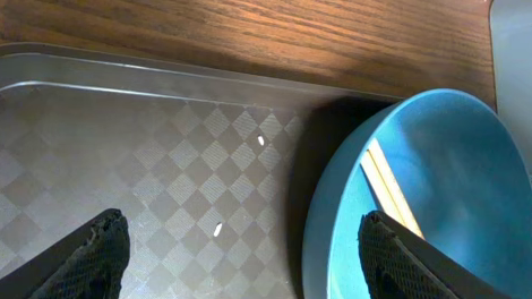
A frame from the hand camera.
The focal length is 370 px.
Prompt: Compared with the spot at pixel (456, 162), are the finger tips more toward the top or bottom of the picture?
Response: Bottom

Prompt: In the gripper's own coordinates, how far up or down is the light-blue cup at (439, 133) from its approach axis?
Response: 6.5 cm down

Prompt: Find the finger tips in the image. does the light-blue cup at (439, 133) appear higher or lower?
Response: Higher

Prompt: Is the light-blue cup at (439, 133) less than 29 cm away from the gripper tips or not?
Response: Yes

